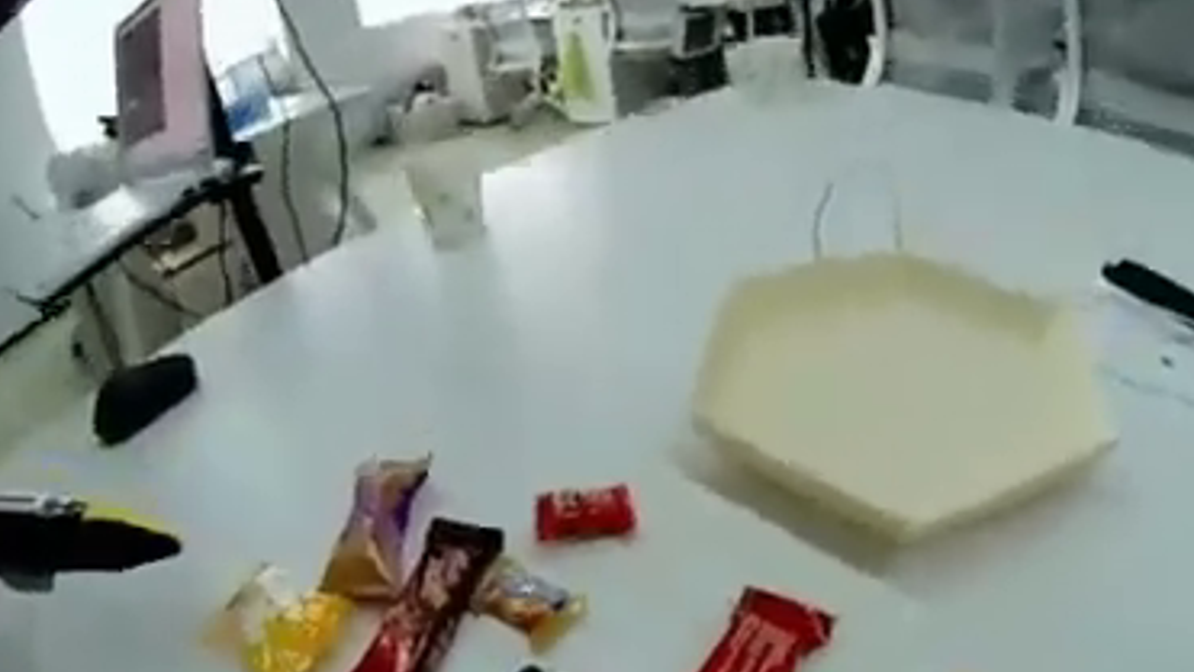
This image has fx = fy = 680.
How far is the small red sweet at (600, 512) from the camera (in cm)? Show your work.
Real size: about 4.2 cm
Edges: (537, 519), (636, 509)
Size in the image = sqrt((636 - 537)^2 + (519 - 509)^2) = 100 px
Depth = focal length * real size / size in the image = 680 * 4.2 / 100 = 28.6 cm
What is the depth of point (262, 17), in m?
3.449
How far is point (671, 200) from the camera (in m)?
0.588
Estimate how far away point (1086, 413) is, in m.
0.262
